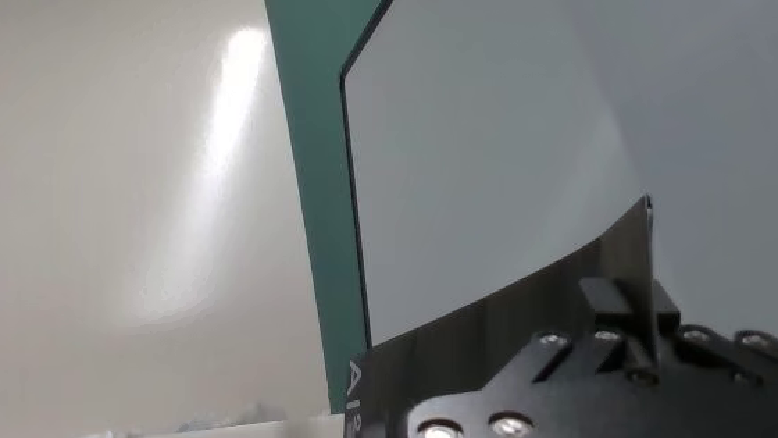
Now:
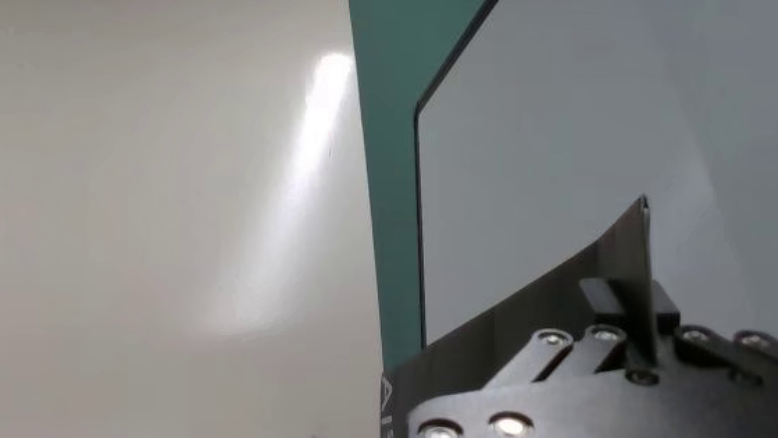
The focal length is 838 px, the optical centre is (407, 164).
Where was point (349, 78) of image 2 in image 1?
[266, 53]
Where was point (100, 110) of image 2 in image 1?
[9, 96]
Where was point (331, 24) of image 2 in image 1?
[243, 0]
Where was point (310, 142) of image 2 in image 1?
[230, 118]
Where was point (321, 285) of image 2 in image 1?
[253, 258]
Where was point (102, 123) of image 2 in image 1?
[11, 108]
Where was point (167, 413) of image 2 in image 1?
[105, 395]
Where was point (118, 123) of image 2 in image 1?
[29, 108]
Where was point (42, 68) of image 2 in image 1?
out of view
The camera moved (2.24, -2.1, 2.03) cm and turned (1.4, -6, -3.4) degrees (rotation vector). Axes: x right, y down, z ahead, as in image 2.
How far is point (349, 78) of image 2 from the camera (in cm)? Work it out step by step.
Match in image 1: (266, 53)
Lens distortion: small
Without the rotation = (266, 53) rotated by (-1.4, 6, 3.4) degrees = (361, 69)
Shift in x = 361 - 349 = 12 px
Pixels from centre = 361 - 407 = -46 px
Depth = (focal length * move right - pixels from centre * move ahead) / shift = (838 * 2.24 - (-46) * 2.03) / 12 = (1877.12 - (-93.38)) / 12 = 1970.5 / 12 = 164.2 cm
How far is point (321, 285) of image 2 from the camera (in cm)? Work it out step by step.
Match in image 1: (253, 258)
Lens distortion: small
Without the rotation = (253, 258) rotated by (-1.4, 6, 3.4) degrees = (336, 271)
Shift in x = 336 - 321 = 15 px
Pixels from centre = 336 - 407 = -71 px
Depth = (focal length * move right - pixels from centre * move ahead) / shift = (838 * 2.24 - (-71) * 2.03) / 15 = (1877.12 - (-144.13)) / 15 = 2021.25 / 15 = 134.8 cm
